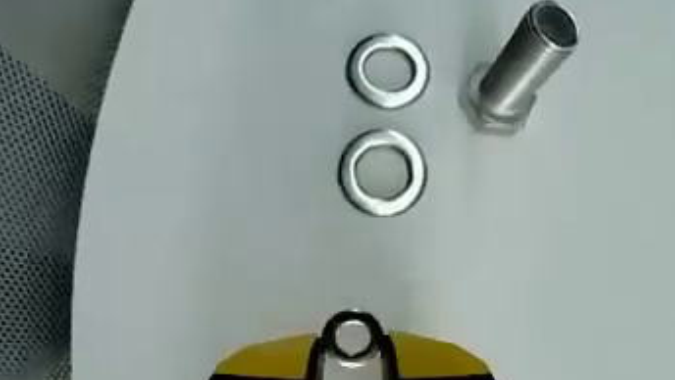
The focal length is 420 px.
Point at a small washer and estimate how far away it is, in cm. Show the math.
Position in the image: (381, 42)
Edge pixels: (348, 71), (428, 71)
Span in pixels = 428 - 348 = 80 px
Physical span ≈ 3.6 cm
Distance from the camera = focal length * physical span / span in pixels = 420 * 3.6 / 80 = 18.9 cm
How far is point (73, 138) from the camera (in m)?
0.20
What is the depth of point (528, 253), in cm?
15.7
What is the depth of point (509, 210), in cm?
16.3
